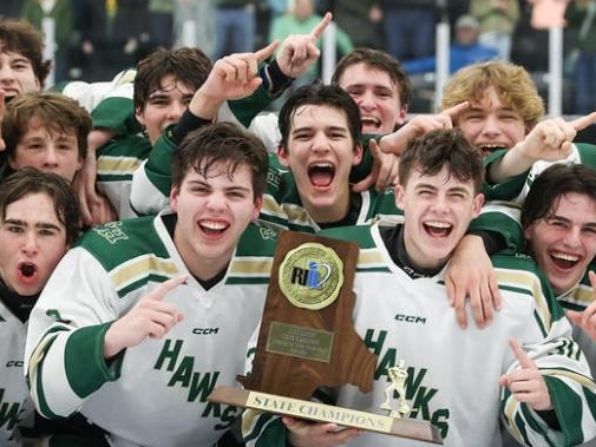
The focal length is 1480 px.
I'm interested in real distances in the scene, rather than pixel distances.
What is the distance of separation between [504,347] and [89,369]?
4.13 ft

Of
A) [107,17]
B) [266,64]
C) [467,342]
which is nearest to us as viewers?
[467,342]

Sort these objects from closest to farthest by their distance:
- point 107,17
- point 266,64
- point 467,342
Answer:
point 467,342 → point 266,64 → point 107,17

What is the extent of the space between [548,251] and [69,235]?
157cm

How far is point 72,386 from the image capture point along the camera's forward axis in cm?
425

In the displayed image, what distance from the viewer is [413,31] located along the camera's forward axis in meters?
11.2

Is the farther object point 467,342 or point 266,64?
point 266,64

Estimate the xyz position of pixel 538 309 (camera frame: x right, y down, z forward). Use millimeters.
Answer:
(749, 268, 4567)

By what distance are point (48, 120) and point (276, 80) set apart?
840mm

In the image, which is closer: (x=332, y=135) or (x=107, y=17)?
(x=332, y=135)

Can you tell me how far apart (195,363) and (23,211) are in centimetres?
72

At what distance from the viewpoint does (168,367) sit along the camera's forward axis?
4.66 meters

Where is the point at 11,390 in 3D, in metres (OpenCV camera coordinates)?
(-0.91, 0.53, 4.80)

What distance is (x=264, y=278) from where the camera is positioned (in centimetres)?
478

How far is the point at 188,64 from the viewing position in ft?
18.9

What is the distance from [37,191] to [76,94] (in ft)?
6.12

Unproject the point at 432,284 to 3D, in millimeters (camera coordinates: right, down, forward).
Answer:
(418, 191, 4581)

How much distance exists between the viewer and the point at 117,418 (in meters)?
4.72

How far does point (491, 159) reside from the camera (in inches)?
203

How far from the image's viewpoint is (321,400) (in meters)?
4.43

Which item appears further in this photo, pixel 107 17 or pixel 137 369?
pixel 107 17

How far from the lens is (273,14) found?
1140 cm

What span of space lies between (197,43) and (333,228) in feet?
19.9
